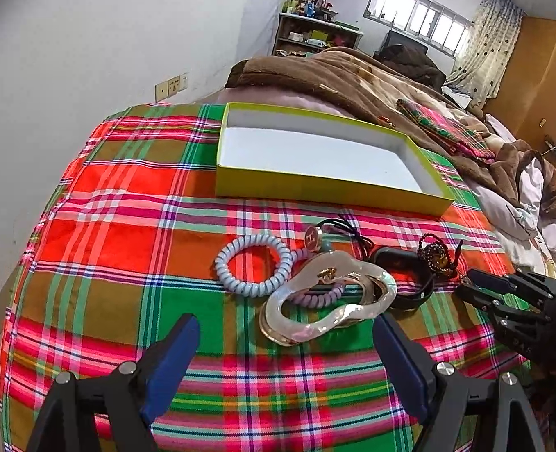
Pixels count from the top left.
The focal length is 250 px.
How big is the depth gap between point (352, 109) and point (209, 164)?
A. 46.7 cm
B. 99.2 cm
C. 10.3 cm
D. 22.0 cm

D.

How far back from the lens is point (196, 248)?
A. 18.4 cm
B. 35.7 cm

A.

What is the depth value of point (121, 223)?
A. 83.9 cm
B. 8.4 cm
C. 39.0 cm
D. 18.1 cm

D.

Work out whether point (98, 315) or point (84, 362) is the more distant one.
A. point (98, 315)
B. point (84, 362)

A.

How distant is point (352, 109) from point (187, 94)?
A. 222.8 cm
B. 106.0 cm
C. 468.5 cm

B.

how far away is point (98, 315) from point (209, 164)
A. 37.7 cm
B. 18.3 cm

B.

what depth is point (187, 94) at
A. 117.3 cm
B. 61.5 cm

A.

